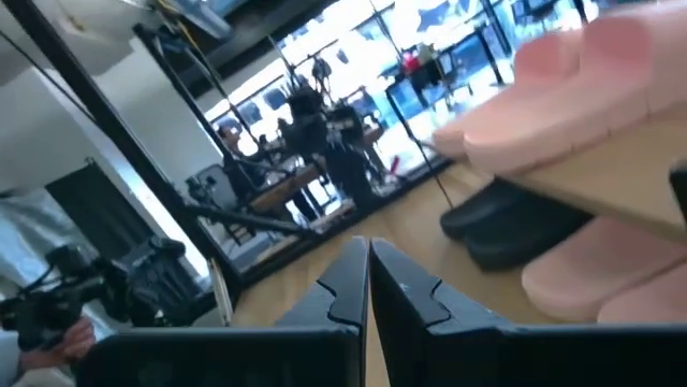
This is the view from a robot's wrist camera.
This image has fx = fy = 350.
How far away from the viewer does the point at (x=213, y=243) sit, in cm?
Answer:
79.0cm
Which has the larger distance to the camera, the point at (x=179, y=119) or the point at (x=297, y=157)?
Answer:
The point at (x=179, y=119)
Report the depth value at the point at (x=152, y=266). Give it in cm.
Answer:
84.9cm
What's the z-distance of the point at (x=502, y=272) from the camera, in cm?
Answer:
40.6cm
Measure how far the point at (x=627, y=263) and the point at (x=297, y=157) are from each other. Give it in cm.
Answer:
48.2cm
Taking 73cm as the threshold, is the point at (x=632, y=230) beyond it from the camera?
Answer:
No
